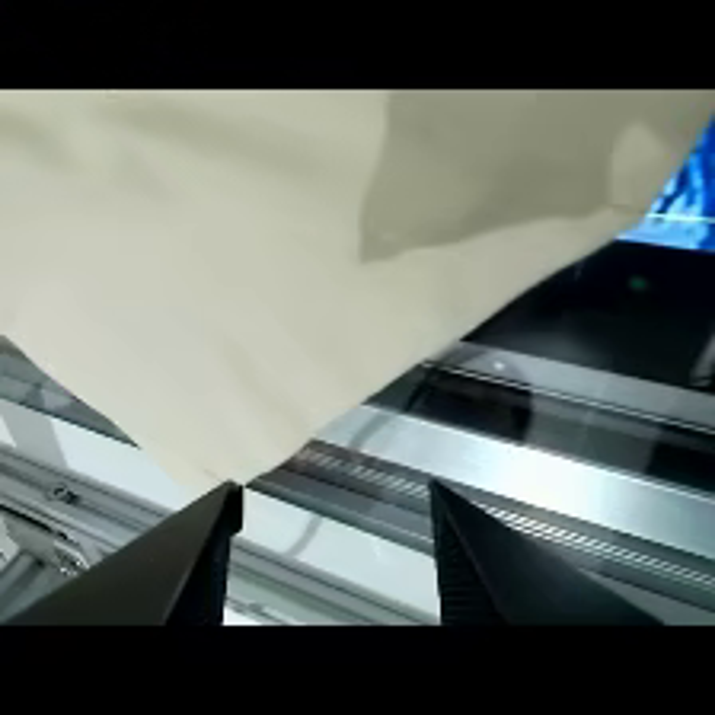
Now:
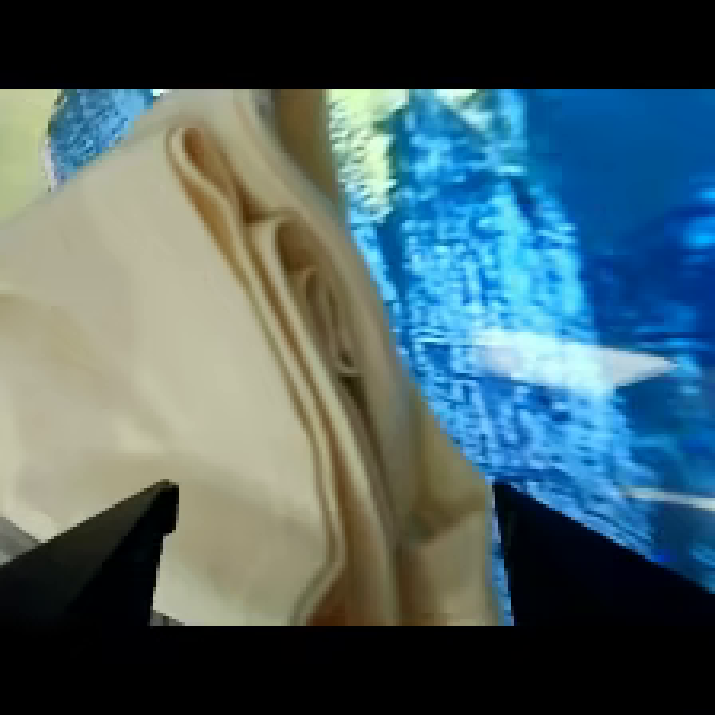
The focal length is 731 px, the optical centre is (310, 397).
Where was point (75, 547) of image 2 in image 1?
on the gripper
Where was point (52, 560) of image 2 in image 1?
on the gripper
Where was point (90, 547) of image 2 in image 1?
on the gripper
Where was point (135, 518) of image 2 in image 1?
on the gripper
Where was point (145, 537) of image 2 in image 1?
on the gripper
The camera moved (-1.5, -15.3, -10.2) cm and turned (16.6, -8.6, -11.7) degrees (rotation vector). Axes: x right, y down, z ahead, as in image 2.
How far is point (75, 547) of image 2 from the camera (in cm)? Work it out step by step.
Same point in image 1: it moves with the camera, so can't triangulate
Estimated depth ≈ 13.2 cm
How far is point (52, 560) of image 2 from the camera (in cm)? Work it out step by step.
Same point in image 1: it moves with the camera, so can't triangulate
Estimated depth ≈ 12.7 cm
